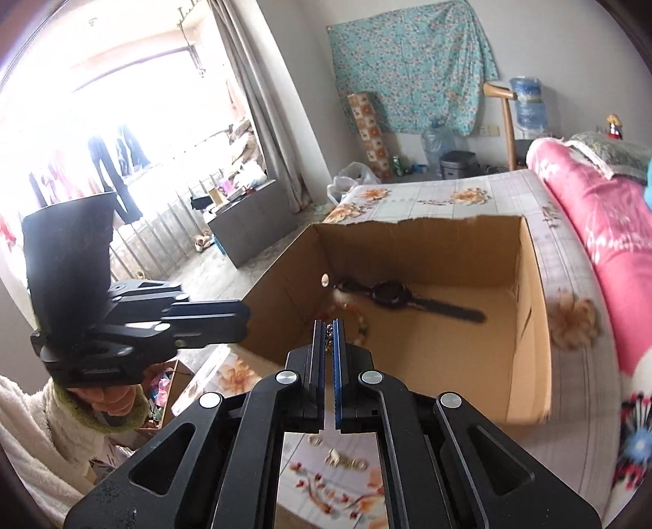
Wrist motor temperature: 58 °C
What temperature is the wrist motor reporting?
58 °C

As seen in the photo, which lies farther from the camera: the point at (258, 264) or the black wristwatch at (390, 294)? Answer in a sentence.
I'd go with the point at (258, 264).

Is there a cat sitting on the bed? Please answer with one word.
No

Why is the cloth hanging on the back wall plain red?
It isn't; it's patterned teal.

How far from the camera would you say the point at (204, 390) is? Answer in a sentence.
The camera is 10.6 inches from the point at (204, 390).

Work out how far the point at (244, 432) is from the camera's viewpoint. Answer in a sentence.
It's about 2.0 inches away.

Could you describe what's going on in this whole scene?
Black gripper jaws reach toward an open cardboard box on a table with a floral cloth, and a dark watch lies inside the box. Another black gripper device is held by a hand on the left. Around the table are a bed with pink covers, a bright window with clothes hanging by it, and a patterned teal cloth on the wall.

